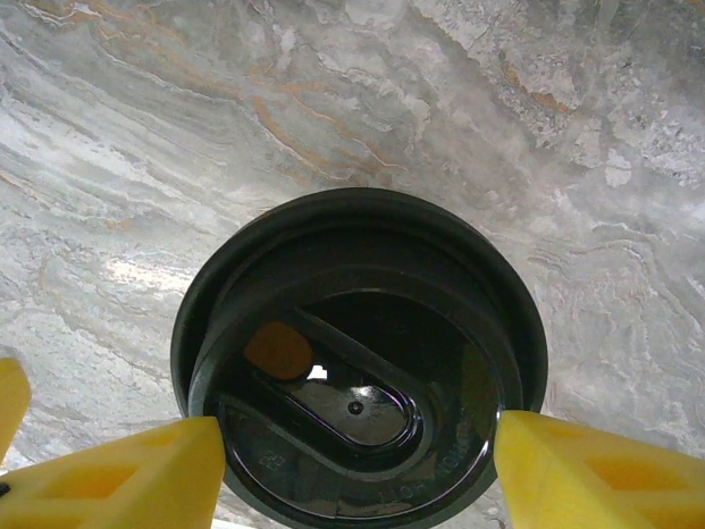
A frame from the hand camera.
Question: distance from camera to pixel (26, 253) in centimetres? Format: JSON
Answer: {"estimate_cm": 21.8}

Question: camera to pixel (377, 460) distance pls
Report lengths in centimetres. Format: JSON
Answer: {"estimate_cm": 9.7}

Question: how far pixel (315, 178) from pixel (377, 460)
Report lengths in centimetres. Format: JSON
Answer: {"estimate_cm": 13.3}

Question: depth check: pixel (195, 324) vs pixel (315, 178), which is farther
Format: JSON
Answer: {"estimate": "pixel (315, 178)"}

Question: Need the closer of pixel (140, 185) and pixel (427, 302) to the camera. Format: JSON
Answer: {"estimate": "pixel (427, 302)"}

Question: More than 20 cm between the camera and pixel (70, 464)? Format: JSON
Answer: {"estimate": false}

